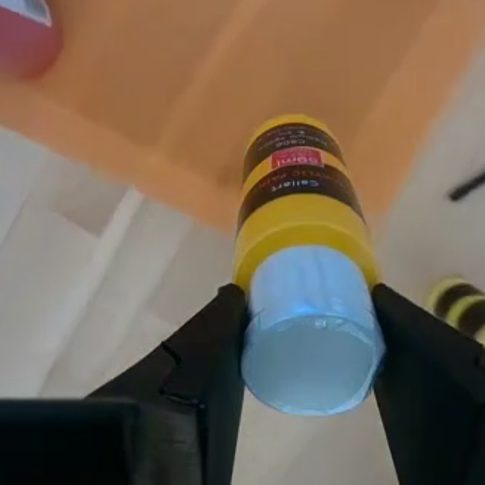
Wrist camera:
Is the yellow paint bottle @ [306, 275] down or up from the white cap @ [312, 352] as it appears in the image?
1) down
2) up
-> 2
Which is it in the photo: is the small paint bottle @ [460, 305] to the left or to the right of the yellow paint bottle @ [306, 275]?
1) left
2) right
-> 2
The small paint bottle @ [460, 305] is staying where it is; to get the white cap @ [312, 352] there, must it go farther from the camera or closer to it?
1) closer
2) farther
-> 2
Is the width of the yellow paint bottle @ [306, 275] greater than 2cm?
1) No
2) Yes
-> 2
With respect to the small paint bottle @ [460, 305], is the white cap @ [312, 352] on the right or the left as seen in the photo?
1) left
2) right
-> 1
